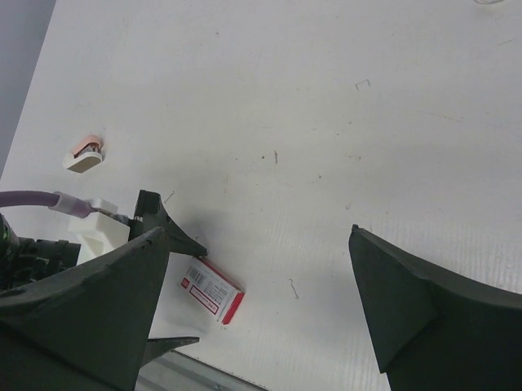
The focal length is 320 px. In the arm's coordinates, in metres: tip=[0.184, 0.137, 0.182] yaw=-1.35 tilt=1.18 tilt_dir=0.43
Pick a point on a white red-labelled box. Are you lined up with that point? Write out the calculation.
White red-labelled box: pixel (205, 283)
Going straight down, the gripper lands at: (342, 257)
Gap right in the picture ≈ -0.145 m
Gap up in the picture ≈ -0.026 m
Picture right, in the arm's axes = (cos(yaw), sin(yaw)) = (cos(-1.35), sin(-1.35)) = (0.219, -0.976)
Picture up, in the arm's axes = (-sin(yaw), cos(yaw)) = (0.976, 0.219)
Move = gap right · picture right + gap up · picture up = -0.145 · (0.219, -0.976) + (-0.026) · (0.976, 0.219) = (-0.057, 0.136) m
New position = tip + move = (0.184, 0.137) + (-0.057, 0.136) = (0.127, 0.273) m
Length of the move = √((-0.057)² + 0.136²) = 0.147 m
Lined up (within 0.02 m)? 0.147 ≥ 0.02, so no
